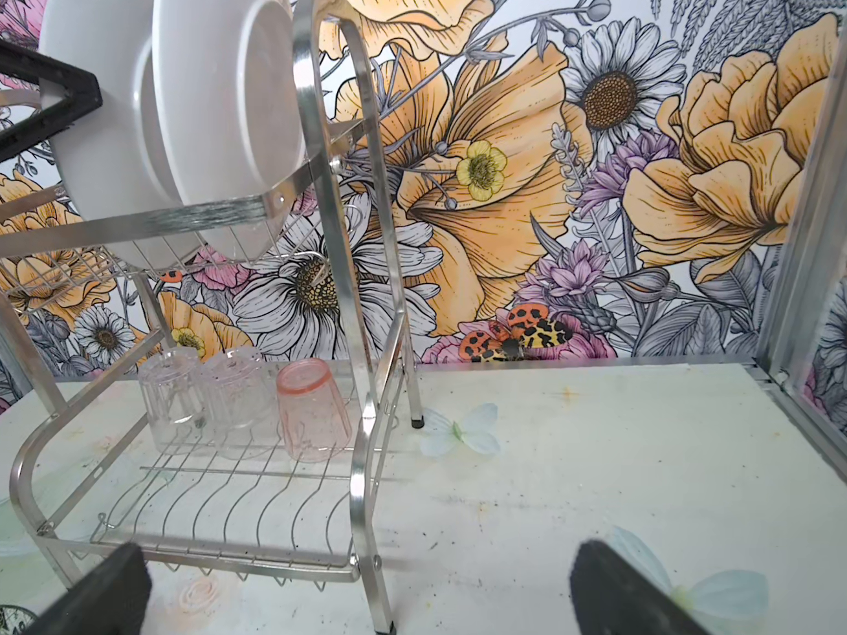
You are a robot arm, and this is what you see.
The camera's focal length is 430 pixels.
Query: How far would the fingers have to move in a straight line to touch the translucent pink cup? Round it.
Result: about 33cm
